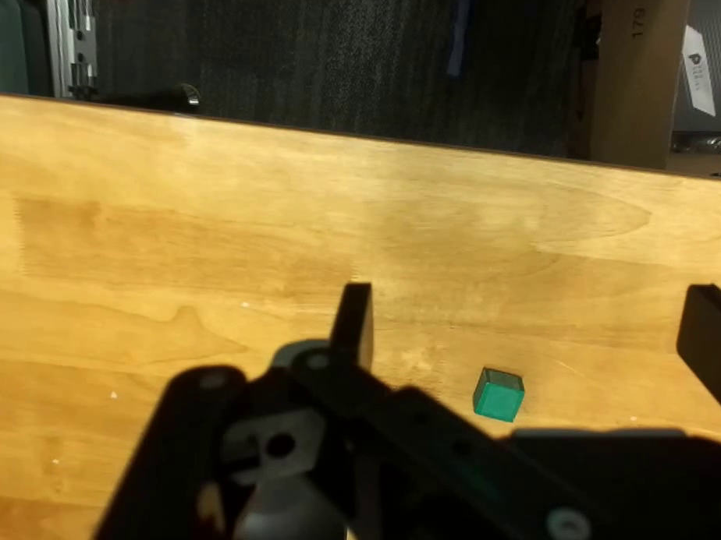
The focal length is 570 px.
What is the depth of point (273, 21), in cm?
112.2
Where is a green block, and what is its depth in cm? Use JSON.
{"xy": [499, 393], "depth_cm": 47.7}
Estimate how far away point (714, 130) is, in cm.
100.3
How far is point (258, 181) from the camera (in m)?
0.445
